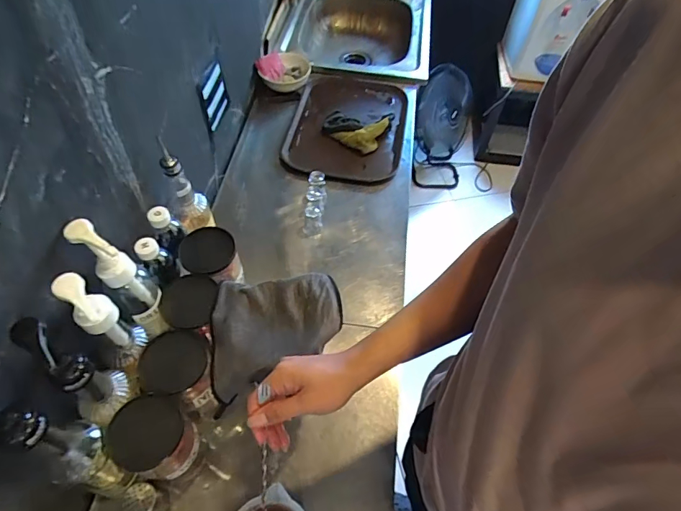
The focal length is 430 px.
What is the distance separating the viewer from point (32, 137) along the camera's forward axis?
1.513 feet

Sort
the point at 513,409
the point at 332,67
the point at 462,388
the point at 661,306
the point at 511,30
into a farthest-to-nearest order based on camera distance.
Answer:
1. the point at 511,30
2. the point at 332,67
3. the point at 462,388
4. the point at 513,409
5. the point at 661,306

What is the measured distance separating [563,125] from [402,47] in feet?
5.026

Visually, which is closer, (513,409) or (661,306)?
(661,306)

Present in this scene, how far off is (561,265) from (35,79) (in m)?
0.530

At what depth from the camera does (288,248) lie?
36.99 inches

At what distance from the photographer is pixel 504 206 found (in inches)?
79.87

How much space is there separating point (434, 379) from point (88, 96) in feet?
1.911

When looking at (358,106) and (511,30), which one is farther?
(511,30)

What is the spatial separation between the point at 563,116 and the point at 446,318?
10.36 inches

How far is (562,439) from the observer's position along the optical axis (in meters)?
0.256

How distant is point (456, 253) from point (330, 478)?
1.513 metres

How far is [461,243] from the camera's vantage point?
6.695 feet

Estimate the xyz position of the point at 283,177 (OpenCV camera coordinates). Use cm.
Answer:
(-13.5, -18.6, 102.4)

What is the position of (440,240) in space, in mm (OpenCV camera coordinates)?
(468, -73, 2016)

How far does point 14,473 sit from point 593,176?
620 mm

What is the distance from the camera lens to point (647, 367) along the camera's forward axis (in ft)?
0.706

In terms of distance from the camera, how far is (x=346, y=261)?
0.919 meters

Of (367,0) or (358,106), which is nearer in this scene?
(358,106)

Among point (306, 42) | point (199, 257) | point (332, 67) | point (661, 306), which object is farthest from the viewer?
point (306, 42)

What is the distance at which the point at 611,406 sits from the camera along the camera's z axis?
229 millimetres

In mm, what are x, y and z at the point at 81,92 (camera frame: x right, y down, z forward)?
(-315, -198, 522)

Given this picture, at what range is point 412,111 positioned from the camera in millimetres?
1197
